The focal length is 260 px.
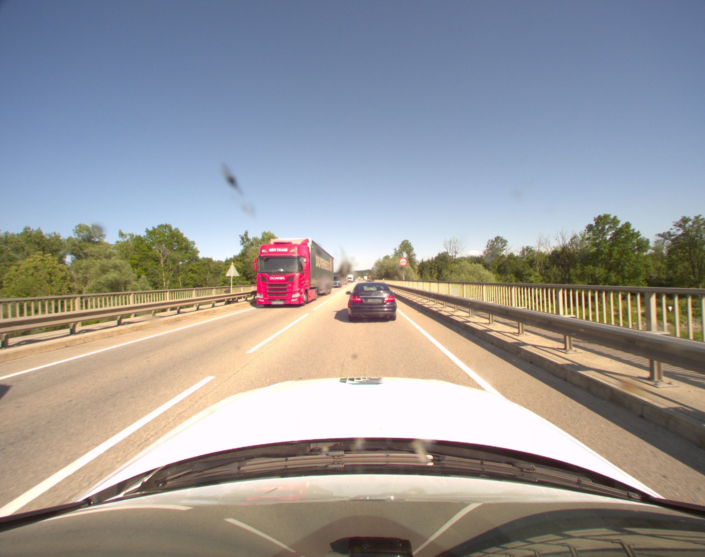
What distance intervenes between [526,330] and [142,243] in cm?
8387

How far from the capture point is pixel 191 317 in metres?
11.0

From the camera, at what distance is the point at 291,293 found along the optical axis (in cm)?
1425

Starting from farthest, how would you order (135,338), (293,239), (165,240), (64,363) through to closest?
(165,240) → (293,239) → (135,338) → (64,363)

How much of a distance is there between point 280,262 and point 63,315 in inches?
409

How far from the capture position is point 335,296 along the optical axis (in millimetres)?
22180

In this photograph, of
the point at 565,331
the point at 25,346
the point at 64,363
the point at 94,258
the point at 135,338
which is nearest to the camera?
the point at 565,331

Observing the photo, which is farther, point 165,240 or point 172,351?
point 165,240

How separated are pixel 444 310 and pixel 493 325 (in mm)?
3393

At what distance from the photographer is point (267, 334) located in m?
7.35

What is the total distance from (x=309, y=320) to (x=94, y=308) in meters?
7.06

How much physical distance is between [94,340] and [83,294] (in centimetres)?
253

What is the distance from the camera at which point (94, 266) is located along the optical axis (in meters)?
42.3

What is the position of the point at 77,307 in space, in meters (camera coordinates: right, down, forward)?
(-8.68, 0.94, 8.19)

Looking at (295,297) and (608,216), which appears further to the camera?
(608,216)

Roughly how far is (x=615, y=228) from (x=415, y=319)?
2803 inches

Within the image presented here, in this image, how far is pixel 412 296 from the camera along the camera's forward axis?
1832 centimetres

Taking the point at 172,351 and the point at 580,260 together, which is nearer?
the point at 172,351

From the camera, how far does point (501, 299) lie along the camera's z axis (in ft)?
28.6

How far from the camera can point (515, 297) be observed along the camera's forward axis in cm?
793

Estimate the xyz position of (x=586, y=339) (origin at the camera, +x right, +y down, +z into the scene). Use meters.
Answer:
(3.25, 0.88, 3.74)

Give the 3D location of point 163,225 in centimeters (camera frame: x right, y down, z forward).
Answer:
(-5002, -1301, 6800)

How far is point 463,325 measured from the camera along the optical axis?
7.59m
